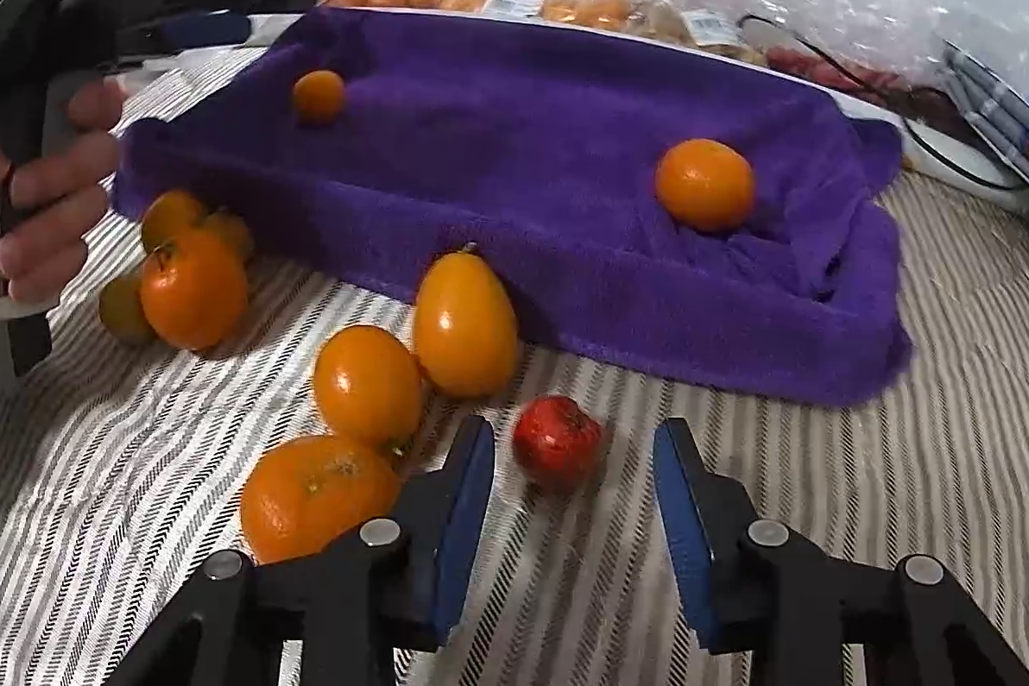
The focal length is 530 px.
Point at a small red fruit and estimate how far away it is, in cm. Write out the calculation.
Pixel: (559, 444)
Endpoints: (519, 414), (592, 475)
Size in pixels = sqrt((592 - 519)^2 + (475 - 414)^2) = 95 px
True size: about 2.5 cm
Depth = focal length * true size / size in pixels = 530 * 2.5 / 95 = 13.9 cm
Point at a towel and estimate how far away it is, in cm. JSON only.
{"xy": [564, 125], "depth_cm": 27.3}
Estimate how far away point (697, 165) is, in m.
0.200
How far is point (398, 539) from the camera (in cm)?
7.1
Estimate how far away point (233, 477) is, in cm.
12.7
